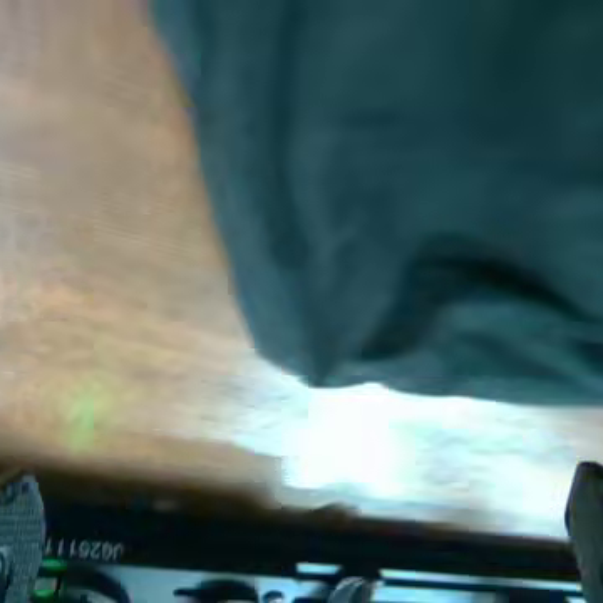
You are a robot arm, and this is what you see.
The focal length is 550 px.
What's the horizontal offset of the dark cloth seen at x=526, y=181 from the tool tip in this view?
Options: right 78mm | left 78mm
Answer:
right 78mm
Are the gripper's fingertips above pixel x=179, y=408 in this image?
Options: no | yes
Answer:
no
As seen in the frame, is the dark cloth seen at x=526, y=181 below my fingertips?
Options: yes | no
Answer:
no
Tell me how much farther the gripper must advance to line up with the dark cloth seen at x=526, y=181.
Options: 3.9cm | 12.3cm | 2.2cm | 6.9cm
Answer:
12.3cm
